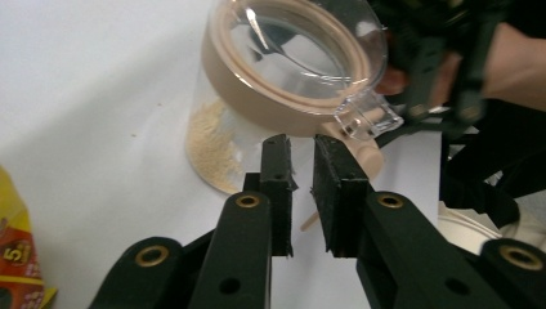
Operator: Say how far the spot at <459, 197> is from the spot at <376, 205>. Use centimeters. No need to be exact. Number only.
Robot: 34
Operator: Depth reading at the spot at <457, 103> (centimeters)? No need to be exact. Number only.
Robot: 15
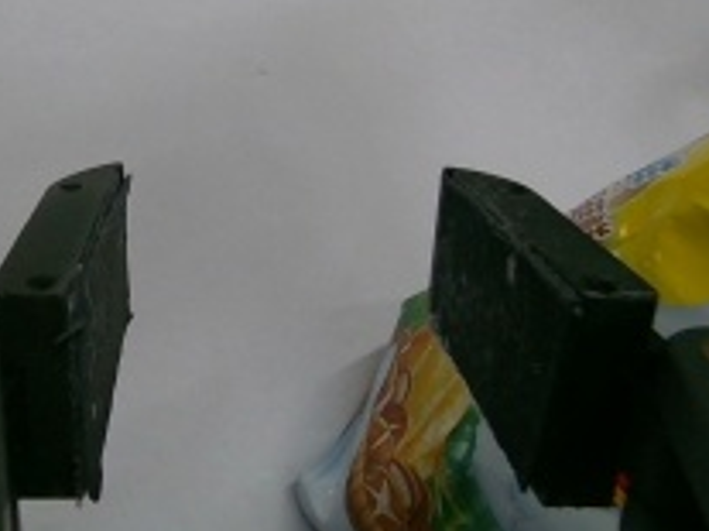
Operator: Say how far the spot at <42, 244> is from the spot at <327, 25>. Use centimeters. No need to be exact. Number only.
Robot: 20
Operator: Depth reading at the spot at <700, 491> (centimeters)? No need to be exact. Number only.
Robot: 7
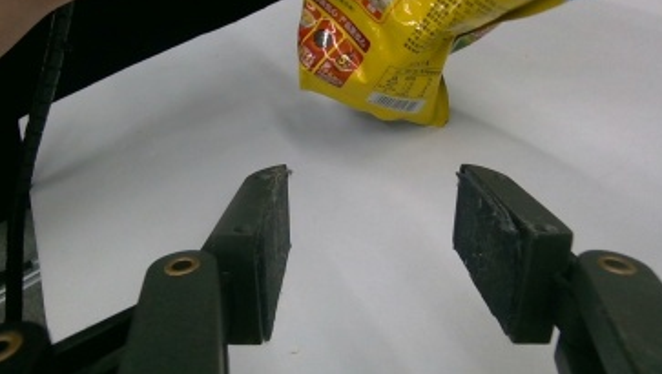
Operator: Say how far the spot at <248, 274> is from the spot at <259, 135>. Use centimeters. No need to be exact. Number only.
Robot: 21
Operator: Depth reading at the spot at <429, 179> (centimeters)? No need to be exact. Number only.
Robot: 22
